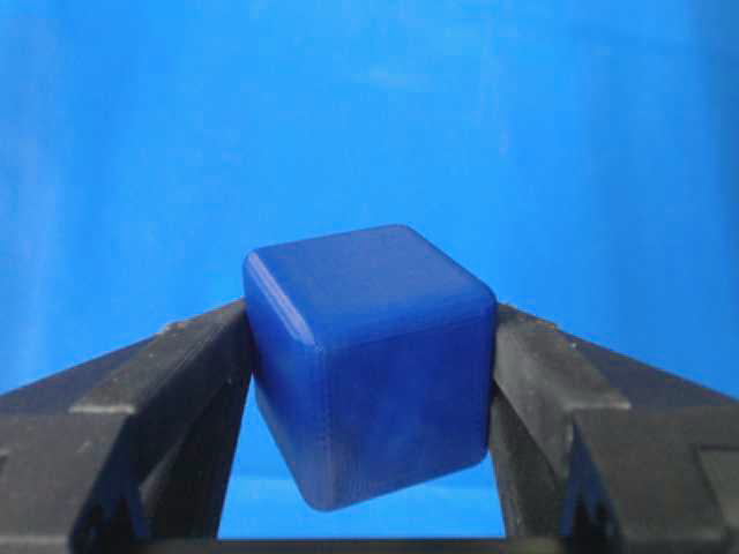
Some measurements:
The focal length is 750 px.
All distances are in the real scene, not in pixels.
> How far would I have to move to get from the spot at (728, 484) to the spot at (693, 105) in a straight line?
42.0 cm
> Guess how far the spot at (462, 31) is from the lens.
43.4 cm
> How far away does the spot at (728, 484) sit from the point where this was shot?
7.8 cm
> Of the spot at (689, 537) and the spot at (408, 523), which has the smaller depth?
the spot at (689, 537)
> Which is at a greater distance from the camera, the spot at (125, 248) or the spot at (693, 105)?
the spot at (693, 105)
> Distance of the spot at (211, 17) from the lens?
40.8 cm
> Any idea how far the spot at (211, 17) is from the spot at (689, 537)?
39.1 cm
